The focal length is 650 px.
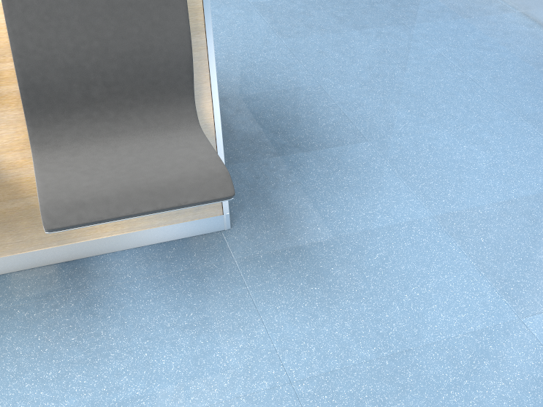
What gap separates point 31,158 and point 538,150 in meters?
1.96

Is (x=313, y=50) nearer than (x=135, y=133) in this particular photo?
No

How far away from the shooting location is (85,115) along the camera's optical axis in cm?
186

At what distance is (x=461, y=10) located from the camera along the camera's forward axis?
378 centimetres

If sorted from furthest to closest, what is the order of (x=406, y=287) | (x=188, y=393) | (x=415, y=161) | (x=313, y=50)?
(x=313, y=50), (x=415, y=161), (x=406, y=287), (x=188, y=393)

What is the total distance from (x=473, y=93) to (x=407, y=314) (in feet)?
4.83

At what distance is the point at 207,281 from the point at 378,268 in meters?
0.54

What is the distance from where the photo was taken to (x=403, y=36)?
346 cm

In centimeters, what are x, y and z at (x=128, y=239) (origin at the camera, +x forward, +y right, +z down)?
(206, -46, 11)

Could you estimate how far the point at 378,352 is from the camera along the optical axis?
182cm

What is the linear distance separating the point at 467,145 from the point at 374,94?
1.66 ft

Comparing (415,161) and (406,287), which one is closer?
(406,287)

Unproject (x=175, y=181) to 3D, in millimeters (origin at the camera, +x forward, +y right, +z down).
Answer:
(1692, -253, -57)

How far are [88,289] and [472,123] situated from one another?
1770 millimetres

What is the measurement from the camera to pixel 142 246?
6.85 ft

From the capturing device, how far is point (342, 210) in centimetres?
229

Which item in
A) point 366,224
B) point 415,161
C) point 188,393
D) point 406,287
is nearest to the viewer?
point 188,393

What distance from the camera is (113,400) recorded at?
1641 mm

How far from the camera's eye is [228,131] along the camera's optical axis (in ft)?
8.68

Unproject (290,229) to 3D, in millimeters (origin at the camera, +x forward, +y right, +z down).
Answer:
(2194, 64, 89)

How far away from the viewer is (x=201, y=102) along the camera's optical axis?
2.01 m

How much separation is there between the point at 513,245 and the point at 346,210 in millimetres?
570

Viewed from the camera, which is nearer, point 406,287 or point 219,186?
point 219,186
